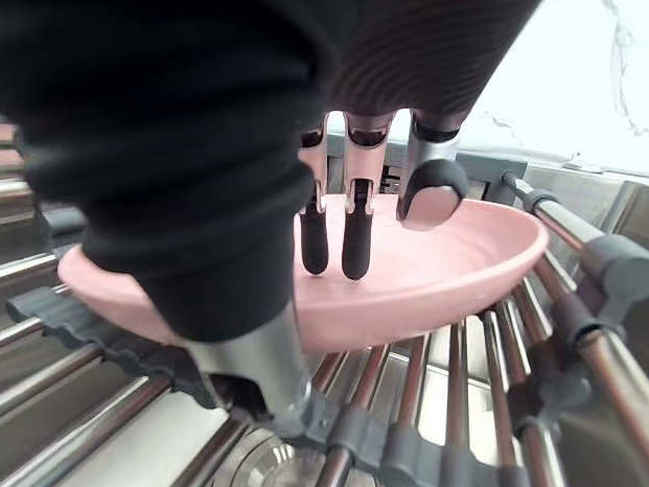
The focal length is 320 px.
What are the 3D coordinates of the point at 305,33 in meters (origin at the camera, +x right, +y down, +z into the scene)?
(-0.003, -0.029, 0.045)

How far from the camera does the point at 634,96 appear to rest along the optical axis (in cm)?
33.2

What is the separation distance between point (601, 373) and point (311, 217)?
0.354 ft

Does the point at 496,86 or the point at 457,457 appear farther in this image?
the point at 496,86

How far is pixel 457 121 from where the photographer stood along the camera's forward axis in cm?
9.6

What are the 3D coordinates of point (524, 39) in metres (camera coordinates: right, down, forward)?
(0.217, -0.222, 0.353)

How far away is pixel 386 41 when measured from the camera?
63 millimetres

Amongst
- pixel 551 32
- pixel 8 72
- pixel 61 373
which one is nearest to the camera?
pixel 8 72

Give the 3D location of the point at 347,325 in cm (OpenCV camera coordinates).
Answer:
(0.6, 2.2, 8.1)

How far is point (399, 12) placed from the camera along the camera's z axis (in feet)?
0.183

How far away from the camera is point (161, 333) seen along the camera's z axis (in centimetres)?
9.0

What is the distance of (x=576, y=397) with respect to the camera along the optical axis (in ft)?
0.296

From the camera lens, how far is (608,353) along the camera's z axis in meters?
0.077

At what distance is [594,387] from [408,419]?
5.1cm

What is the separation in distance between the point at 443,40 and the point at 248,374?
0.080 m

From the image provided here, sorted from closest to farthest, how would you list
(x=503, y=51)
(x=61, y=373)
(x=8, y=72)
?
(x=8, y=72) → (x=503, y=51) → (x=61, y=373)

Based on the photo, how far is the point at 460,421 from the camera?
0.101 metres

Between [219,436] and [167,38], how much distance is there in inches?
3.80

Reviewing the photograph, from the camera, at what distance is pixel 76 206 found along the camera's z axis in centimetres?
4.4

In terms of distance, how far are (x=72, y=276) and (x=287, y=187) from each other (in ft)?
0.284

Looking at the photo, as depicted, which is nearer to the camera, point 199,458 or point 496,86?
point 199,458

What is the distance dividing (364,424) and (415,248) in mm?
132
